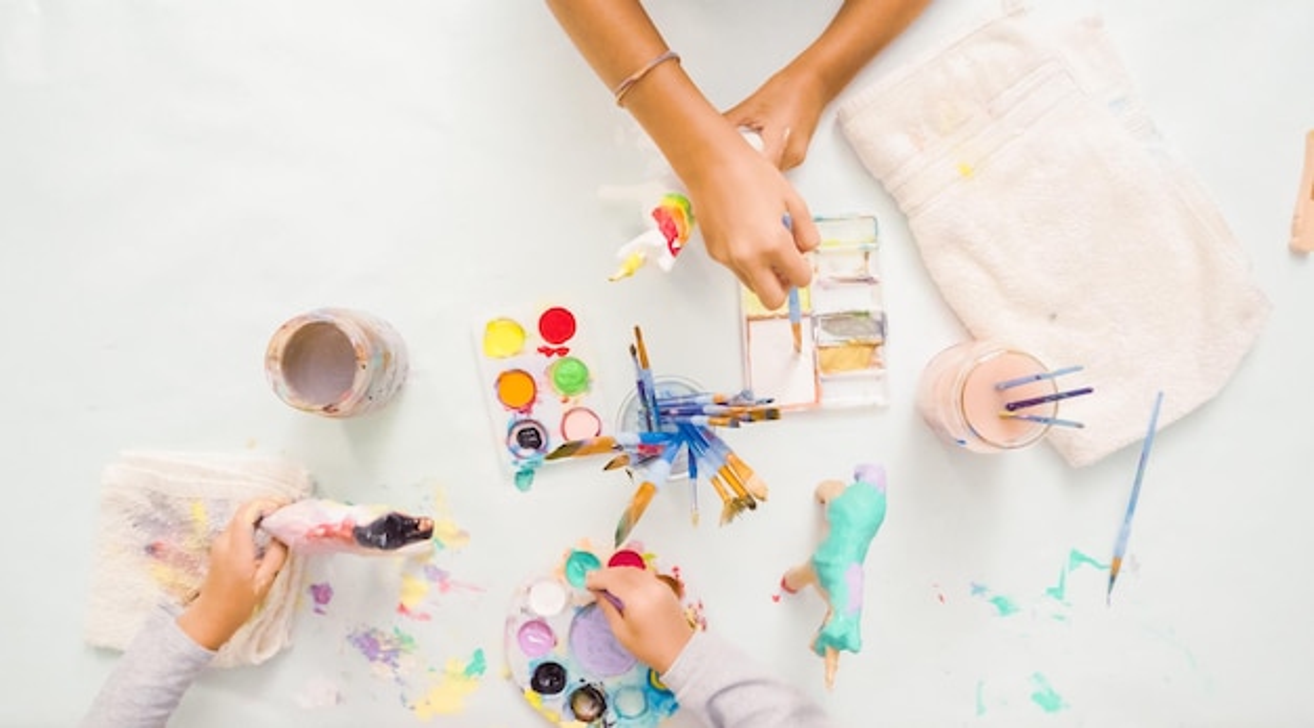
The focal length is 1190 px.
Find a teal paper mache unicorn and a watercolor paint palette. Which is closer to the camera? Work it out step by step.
Teal paper mache unicorn: at (842, 561), depth ~ 95.0 cm
Watercolor paint palette: at (823, 328), depth ~ 104.9 cm
Comparison: 95.0 < 104.9
Closer: teal paper mache unicorn
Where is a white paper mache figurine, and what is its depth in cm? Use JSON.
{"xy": [347, 529], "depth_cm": 96.1}
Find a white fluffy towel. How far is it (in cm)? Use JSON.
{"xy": [1061, 223], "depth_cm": 105.2}
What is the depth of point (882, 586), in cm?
105.9
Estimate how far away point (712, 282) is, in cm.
105.5
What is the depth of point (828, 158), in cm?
106.1
